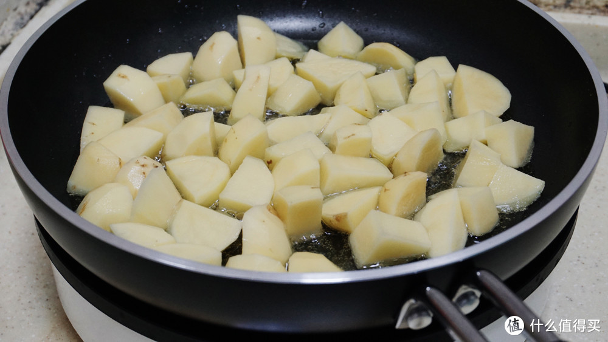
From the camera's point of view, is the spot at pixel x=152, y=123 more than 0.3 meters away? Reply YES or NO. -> YES
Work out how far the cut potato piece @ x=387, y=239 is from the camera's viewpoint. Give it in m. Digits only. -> 0.331
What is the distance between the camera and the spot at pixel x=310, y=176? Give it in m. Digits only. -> 0.378
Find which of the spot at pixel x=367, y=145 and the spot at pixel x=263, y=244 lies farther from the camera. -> spot at pixel x=367, y=145
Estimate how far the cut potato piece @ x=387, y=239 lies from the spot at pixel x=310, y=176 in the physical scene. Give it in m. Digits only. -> 0.064
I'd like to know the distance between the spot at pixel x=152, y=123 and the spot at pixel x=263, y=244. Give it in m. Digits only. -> 0.111
